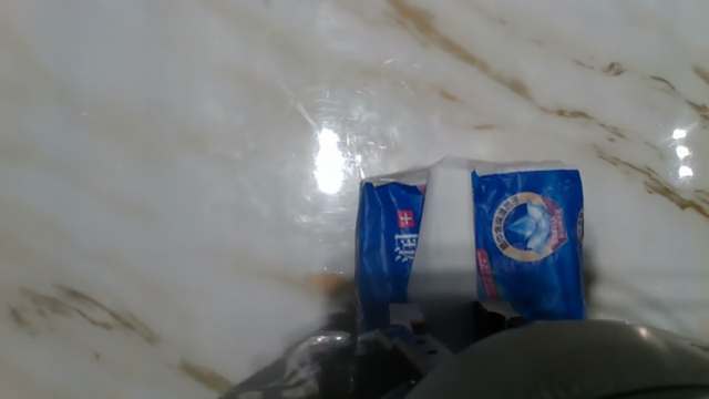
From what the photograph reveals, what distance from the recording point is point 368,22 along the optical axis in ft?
0.856

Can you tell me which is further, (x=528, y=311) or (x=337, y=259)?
(x=337, y=259)

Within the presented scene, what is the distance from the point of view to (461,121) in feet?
0.857

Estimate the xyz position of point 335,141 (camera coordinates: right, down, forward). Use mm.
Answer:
(-14, -32, 258)

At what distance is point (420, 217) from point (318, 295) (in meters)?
0.072

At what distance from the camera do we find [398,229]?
0.729ft

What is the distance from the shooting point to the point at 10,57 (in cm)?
25.3

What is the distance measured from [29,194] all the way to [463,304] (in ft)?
0.712

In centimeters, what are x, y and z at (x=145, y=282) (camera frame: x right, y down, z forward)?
(-10.8, 4.0, 25.2)

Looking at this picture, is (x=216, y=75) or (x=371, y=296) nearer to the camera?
(x=371, y=296)

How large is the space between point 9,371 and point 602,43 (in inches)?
13.57

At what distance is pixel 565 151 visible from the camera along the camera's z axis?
0.863ft

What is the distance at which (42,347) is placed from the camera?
0.248 meters

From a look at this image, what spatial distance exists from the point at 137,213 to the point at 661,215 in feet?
0.886

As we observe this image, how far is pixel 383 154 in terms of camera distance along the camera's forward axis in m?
0.259

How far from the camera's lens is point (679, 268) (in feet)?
0.866

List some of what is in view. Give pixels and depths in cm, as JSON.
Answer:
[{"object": "white strip", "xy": [443, 227], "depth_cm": 21.7}, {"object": "pack", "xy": [531, 239], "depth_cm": 21.7}]
